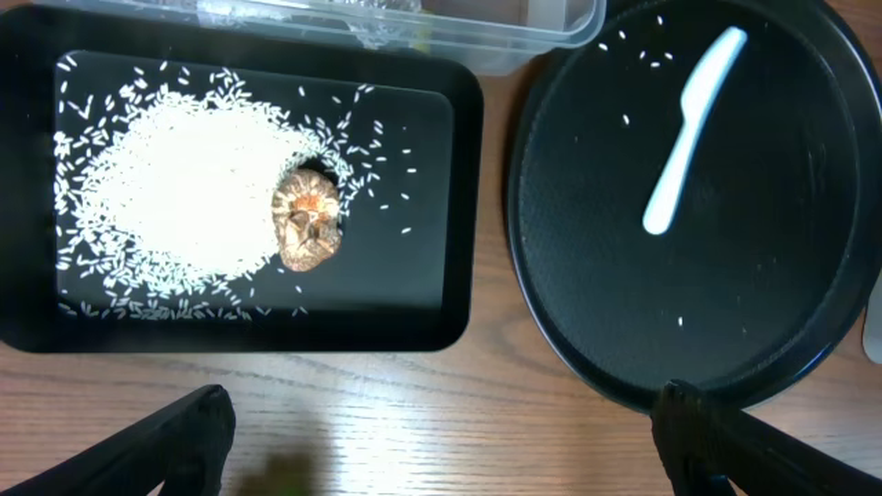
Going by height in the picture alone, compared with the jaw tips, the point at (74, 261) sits higher.
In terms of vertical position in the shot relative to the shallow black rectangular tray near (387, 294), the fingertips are further down.
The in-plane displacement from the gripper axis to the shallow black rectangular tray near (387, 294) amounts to 41 millimeters left and 100 millimeters down.
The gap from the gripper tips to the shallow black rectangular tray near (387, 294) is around 231 millimeters.
